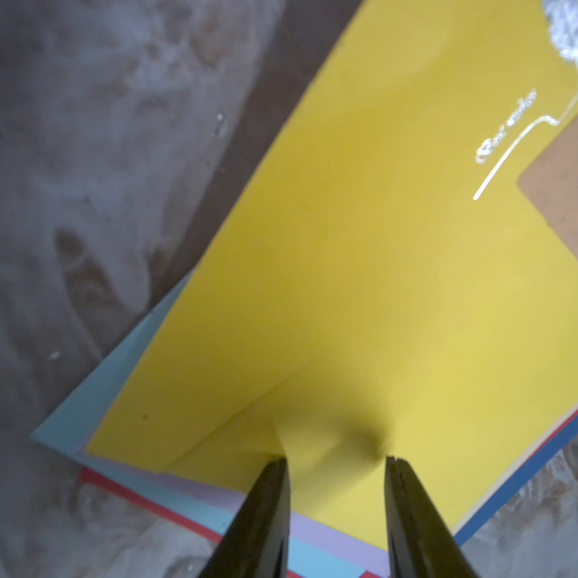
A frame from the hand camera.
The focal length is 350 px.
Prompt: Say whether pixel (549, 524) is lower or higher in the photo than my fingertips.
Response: lower

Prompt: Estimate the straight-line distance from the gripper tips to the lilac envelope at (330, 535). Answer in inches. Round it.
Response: 1

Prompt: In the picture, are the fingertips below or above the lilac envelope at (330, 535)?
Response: above

